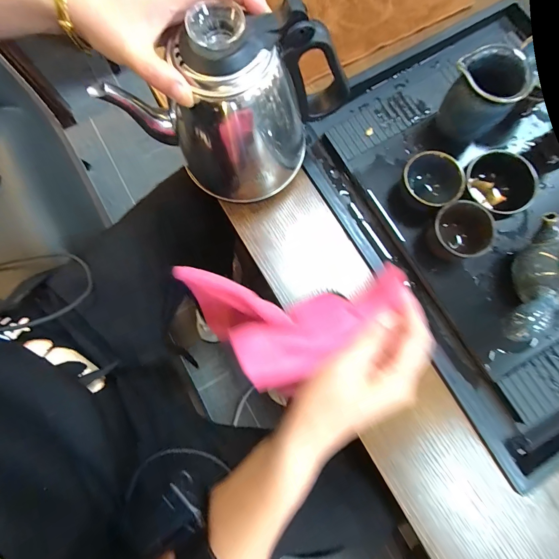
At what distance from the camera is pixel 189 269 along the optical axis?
9.68 inches

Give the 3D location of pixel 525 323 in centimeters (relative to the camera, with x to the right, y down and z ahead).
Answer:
(21.8, 3.9, 26.9)

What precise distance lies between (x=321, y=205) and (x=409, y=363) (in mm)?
224

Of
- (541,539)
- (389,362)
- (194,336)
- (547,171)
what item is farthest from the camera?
(194,336)

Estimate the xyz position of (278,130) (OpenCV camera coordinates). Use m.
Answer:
(-0.002, -0.162, 0.328)

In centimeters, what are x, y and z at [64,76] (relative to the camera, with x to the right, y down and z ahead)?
(-69.8, -65.8, 98.2)

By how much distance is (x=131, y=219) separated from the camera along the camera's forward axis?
1.426 feet

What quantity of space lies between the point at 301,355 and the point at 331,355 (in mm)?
20

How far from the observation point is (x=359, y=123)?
1.253 ft

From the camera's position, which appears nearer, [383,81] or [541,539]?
[541,539]

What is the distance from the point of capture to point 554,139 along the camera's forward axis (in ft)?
1.227

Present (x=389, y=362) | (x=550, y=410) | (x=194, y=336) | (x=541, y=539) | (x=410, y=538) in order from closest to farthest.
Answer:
(x=389, y=362) < (x=541, y=539) < (x=550, y=410) < (x=410, y=538) < (x=194, y=336)

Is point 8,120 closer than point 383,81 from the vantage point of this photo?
No

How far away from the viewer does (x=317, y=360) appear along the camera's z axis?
0.206 m

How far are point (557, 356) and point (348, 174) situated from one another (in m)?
0.312

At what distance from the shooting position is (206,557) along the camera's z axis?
0.232m

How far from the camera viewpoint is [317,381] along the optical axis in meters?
0.206

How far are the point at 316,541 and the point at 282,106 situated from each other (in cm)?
48.9

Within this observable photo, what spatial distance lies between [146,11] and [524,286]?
0.419m

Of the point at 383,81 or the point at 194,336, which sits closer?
the point at 383,81

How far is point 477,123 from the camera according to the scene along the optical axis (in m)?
0.332

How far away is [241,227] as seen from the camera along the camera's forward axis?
1.163 ft

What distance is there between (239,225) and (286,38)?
7.11 inches
